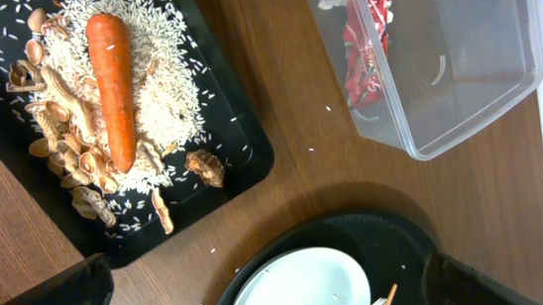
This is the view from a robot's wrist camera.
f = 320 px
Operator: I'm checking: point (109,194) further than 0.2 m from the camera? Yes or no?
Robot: Yes
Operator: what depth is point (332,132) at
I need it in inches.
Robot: The camera is 14.6 in from point (332,132).
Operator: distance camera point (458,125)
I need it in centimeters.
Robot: Depth: 31.4 cm.
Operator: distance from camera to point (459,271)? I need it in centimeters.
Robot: Somewhere near 7.9 cm.
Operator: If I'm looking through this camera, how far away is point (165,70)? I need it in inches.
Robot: I'd say 11.4 in.
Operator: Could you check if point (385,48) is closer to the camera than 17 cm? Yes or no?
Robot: No
